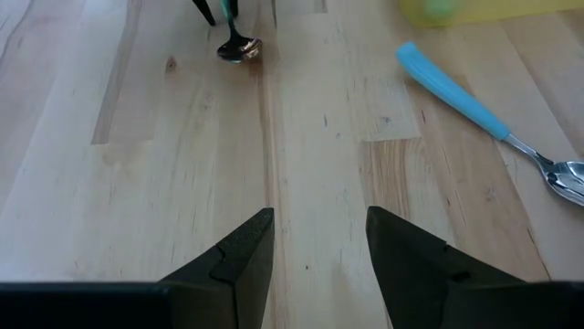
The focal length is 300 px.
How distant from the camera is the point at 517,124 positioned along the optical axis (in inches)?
7.38

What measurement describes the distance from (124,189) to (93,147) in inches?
1.69

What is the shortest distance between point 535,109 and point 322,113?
0.140m

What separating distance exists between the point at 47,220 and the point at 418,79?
0.249 metres

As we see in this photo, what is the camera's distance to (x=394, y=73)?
21.2 centimetres

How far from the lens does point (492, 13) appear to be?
0.233m

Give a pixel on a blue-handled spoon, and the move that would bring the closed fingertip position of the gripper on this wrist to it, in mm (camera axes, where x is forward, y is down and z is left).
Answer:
[483,123], offset (73, -46, -107)

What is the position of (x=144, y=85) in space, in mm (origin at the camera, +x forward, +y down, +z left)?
(219, -61, 112)

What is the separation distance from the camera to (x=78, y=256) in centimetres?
16.4

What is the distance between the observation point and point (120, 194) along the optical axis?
0.180 m

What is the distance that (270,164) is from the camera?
0.184 m

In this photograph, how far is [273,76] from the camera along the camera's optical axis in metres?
0.217

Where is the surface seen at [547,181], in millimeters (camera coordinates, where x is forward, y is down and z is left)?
(166, 8, -144)

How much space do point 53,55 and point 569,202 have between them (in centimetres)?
37.6

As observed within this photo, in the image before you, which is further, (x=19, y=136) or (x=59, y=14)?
(x=59, y=14)

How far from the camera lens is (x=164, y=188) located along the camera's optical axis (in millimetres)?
180

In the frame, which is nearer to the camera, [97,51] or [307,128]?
[307,128]

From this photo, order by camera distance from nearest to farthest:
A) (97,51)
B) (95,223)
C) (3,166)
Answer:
1. (95,223)
2. (3,166)
3. (97,51)
